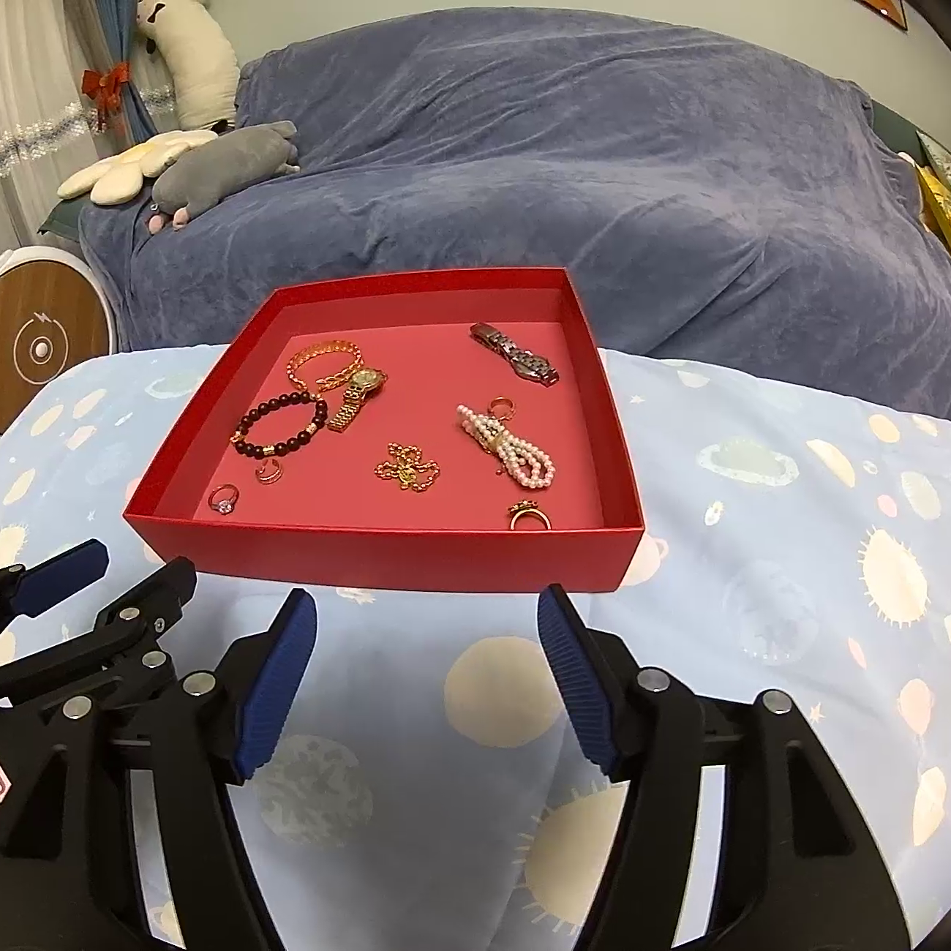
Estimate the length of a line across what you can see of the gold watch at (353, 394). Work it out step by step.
True size ≈ 5.1 cm
Edges: (327, 426), (376, 369)
Size in the image = √((376 - 327)² + (426 - 369)²) = 75 px
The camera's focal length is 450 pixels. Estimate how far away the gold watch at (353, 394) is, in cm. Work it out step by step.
Distance = focal length · true size / size in the image = 450 · 5.1 / 75 = 30.6 cm
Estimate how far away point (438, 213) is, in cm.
67.3
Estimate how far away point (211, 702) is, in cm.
6.7
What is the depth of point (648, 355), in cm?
67.5
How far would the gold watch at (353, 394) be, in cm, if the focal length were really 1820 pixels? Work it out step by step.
Distance = focal length · true size / size in the image = 1820 · 5.1 / 75 = 123.8 cm
